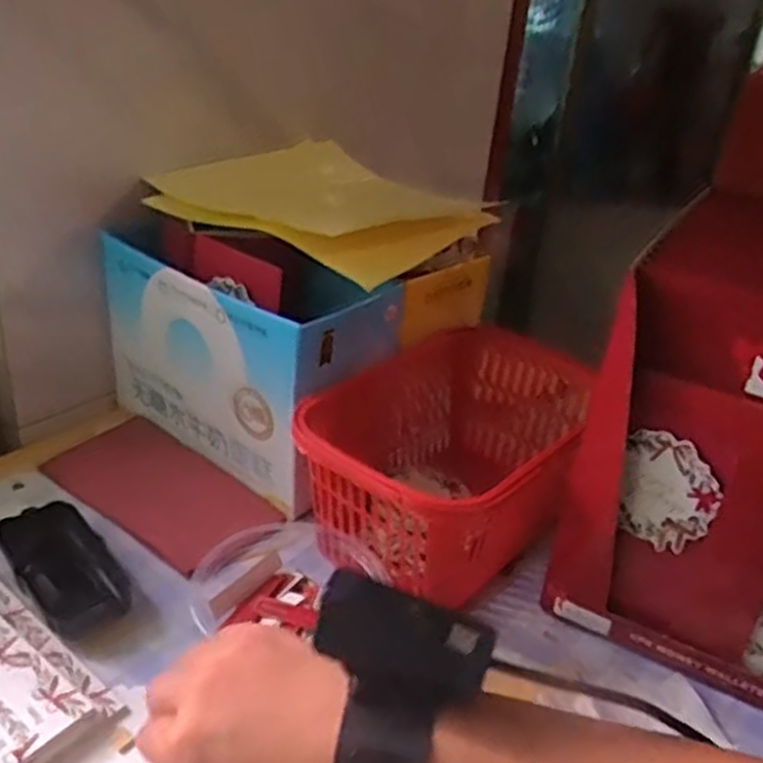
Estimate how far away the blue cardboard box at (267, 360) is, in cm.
63.9
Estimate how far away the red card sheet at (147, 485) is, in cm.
60.3
